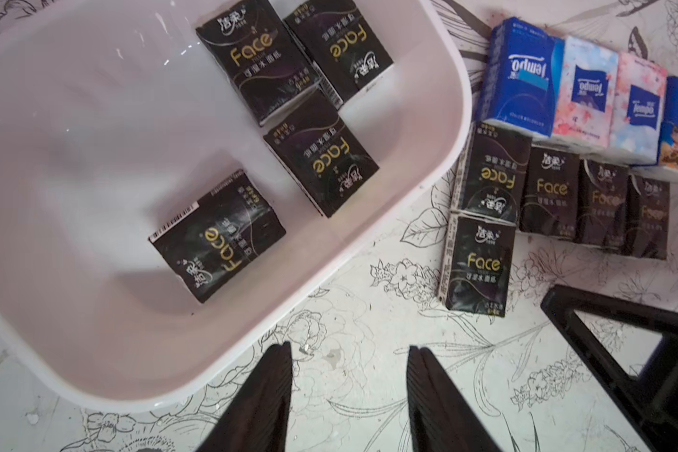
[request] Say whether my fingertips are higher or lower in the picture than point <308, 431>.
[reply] higher
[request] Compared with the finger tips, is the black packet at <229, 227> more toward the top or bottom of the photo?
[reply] top
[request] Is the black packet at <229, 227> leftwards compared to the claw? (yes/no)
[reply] yes
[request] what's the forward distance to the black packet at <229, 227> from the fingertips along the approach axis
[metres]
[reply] approx. 0.093 metres
